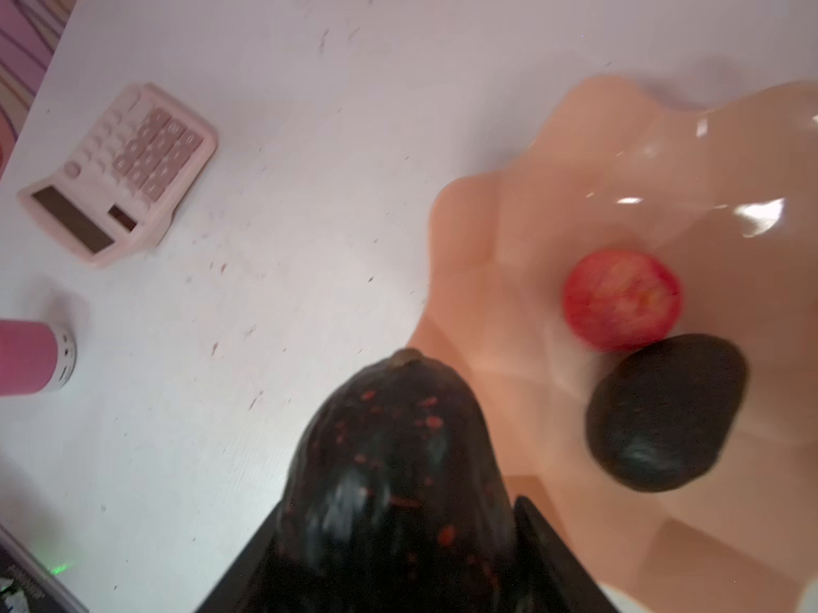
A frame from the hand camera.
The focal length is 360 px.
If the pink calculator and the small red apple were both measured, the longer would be the pink calculator.
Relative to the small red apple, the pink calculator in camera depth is farther.
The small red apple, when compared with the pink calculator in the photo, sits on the right.
